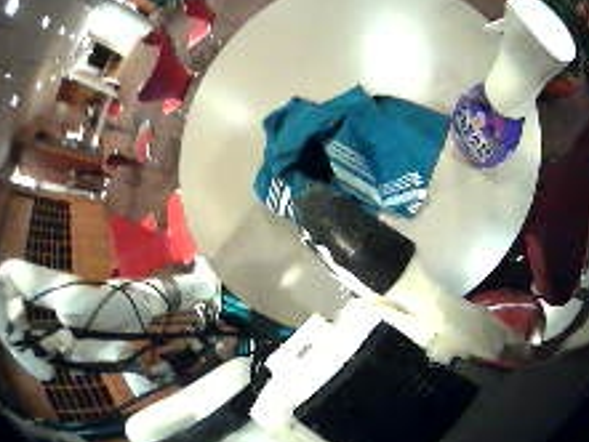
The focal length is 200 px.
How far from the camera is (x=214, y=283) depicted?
602 mm

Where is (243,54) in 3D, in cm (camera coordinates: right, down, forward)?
(-16.8, -53.8, 50.7)

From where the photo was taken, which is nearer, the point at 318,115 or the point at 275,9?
the point at 318,115

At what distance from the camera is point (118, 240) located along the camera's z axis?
0.94 m

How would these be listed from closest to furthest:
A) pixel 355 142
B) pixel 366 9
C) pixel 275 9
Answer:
pixel 355 142 < pixel 366 9 < pixel 275 9

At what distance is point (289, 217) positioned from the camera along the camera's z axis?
0.38m

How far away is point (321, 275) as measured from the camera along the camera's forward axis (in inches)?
14.58

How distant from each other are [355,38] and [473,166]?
14.58 inches

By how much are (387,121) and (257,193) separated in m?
0.27

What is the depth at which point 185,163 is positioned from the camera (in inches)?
23.95

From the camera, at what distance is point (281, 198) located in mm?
365

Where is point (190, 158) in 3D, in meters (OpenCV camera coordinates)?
(-0.343, -0.195, 0.594)

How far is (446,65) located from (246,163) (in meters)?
0.48

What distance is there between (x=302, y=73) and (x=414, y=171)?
0.34m

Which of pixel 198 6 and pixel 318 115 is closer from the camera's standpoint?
pixel 318 115

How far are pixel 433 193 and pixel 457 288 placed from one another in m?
0.16

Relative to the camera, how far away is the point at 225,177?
49.9 cm

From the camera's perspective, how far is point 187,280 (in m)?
0.54

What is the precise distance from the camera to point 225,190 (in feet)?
1.63

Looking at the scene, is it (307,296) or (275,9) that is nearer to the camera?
(307,296)

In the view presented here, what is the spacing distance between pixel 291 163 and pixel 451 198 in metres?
0.26

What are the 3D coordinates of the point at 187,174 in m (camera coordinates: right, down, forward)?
(-0.346, -0.140, 0.594)

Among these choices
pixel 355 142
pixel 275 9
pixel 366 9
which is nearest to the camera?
pixel 355 142
